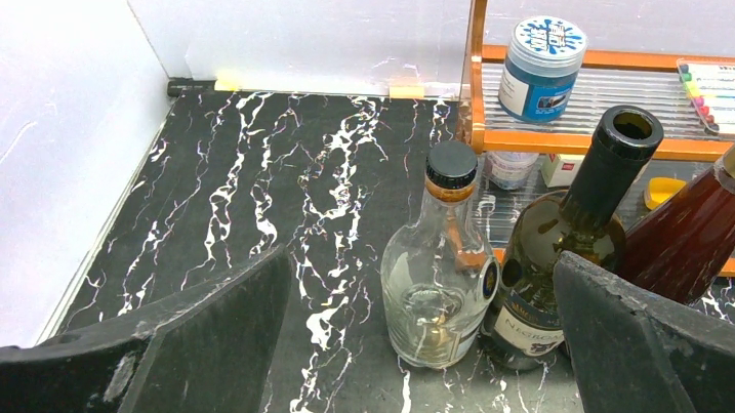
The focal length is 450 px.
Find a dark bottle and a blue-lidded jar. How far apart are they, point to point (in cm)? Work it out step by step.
Dark bottle: pixel (569, 220), depth ≈ 26.3 cm
Blue-lidded jar: pixel (547, 41), depth ≈ 36.2 cm
Offset across the image ≈ 14.5 cm
Depth offset = 36.2 − 26.3 = 9.9 cm
Straight-line distance = √(offset across the image² + depth offset²) = √(14.5² + 9.9²) = 17.6 cm
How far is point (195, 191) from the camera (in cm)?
53.5
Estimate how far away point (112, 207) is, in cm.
54.0
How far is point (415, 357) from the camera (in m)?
0.40
